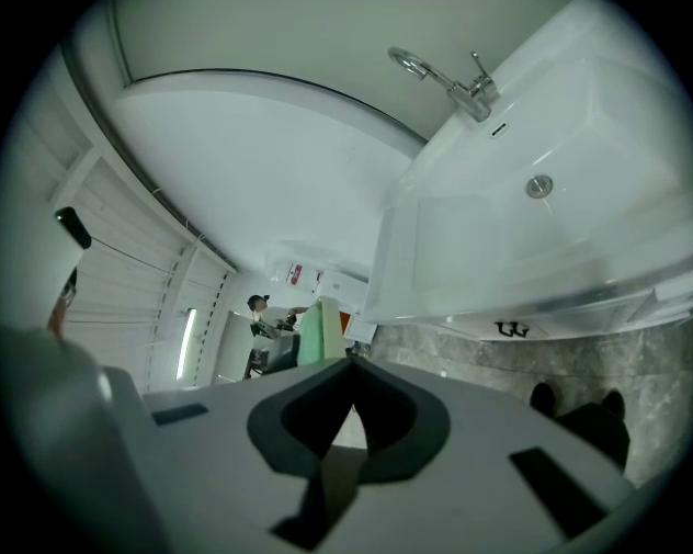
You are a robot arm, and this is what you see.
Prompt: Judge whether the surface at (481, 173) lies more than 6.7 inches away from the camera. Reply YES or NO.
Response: YES

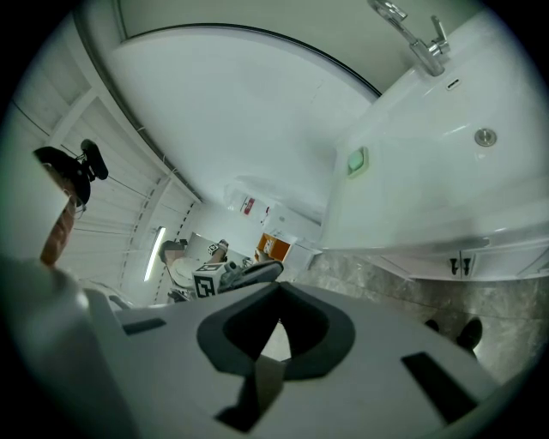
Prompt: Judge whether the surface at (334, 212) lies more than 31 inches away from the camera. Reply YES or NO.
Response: NO

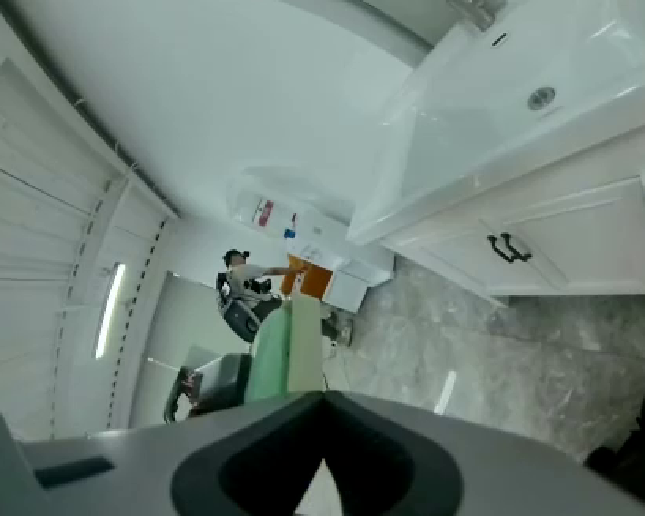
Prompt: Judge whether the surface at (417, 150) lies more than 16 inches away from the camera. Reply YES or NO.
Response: YES

